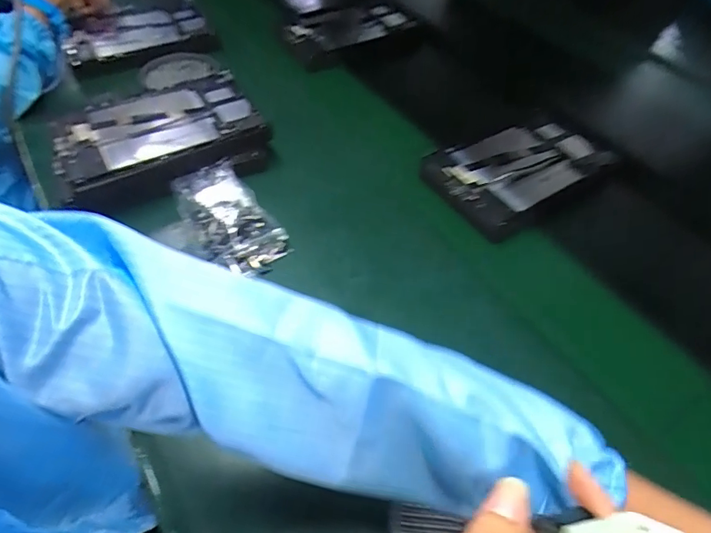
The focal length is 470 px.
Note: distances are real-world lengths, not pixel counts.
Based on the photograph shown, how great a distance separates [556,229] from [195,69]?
2.023ft

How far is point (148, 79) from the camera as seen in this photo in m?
0.751

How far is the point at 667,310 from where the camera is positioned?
2.139 feet

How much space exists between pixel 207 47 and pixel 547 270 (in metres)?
0.667

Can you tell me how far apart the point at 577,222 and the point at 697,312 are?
0.211m

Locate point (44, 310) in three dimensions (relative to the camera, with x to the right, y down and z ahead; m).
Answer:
(-0.140, 0.020, 0.210)

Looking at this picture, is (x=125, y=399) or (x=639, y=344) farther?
(x=639, y=344)

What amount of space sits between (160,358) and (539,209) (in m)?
0.509

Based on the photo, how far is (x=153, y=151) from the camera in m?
0.564

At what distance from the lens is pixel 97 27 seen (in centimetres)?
81.3

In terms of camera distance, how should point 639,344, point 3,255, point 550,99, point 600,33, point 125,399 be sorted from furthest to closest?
point 550,99, point 600,33, point 639,344, point 125,399, point 3,255

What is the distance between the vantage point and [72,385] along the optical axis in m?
0.216

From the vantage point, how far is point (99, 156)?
1.794ft

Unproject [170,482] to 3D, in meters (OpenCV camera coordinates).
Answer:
(-0.150, 0.175, 0.380)

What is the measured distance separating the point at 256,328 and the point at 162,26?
2.608 feet

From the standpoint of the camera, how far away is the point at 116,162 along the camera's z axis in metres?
0.543

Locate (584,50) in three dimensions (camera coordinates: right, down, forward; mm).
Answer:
(507, -480, 1036)

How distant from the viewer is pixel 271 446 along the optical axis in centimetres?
24.5

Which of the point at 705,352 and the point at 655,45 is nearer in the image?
the point at 705,352

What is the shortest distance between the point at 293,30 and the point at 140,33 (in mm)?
265

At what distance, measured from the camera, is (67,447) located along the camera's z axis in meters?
0.249

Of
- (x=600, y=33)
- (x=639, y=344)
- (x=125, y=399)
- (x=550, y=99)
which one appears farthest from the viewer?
(x=550, y=99)

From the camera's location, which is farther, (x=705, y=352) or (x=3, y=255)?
(x=705, y=352)
